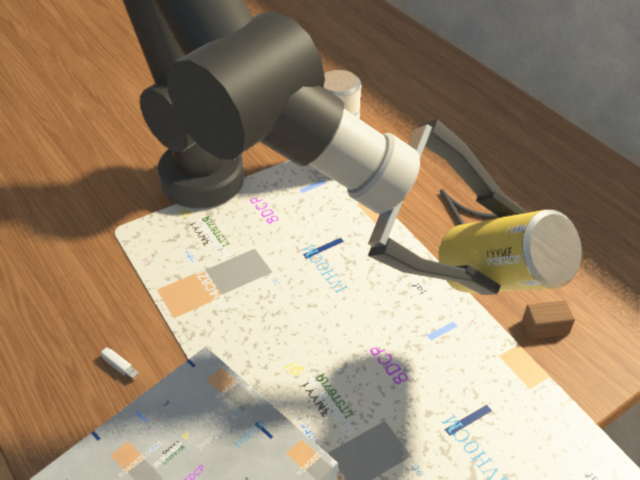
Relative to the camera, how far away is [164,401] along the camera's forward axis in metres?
0.681

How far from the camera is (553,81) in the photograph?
110.9 centimetres

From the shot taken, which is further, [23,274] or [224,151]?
[23,274]

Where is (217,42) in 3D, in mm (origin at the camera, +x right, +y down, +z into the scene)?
(-74, -143, 552)

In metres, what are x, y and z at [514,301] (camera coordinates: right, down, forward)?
(0.217, 0.069, 0.850)

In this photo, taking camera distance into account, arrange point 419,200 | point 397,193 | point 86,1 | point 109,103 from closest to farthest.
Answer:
1. point 397,193
2. point 419,200
3. point 109,103
4. point 86,1

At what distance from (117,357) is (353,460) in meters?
0.264

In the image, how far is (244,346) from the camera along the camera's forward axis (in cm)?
80.5

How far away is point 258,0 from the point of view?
1310 millimetres

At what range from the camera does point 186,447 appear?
65.0 cm

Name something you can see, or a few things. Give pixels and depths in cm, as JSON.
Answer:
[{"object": "can", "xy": [516, 250], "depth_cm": 62.8}, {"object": "plug", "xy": [119, 363], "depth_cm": 77.9}]

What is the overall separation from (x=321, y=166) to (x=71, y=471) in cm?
32.8

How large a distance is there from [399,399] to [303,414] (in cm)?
9.7

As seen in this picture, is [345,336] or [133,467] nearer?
[133,467]

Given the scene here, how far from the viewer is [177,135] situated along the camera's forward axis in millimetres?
869

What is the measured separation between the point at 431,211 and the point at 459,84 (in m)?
0.282

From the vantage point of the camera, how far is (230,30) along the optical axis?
0.564m

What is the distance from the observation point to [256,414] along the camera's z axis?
67.2 centimetres
